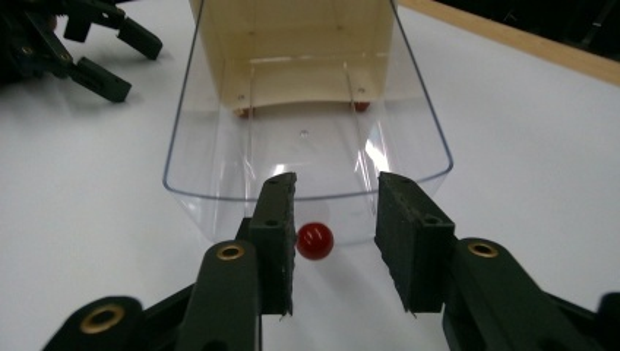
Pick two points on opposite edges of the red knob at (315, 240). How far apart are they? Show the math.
Actual size ≈ 1.4 cm
Endpoints: (315, 223), (315, 259)
Size in pixels = 259 − 223 = 36 px
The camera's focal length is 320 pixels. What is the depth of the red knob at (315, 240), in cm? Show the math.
Depth = focal length × actual size ÷ size in pixels = 320 × 1.4 ÷ 36 = 12.4 cm
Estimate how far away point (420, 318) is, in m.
0.15
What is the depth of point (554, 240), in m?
0.17
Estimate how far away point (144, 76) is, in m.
0.31
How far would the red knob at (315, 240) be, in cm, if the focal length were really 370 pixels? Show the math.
Depth = focal length × actual size ÷ size in pixels = 370 × 1.4 ÷ 36 = 14.4 cm
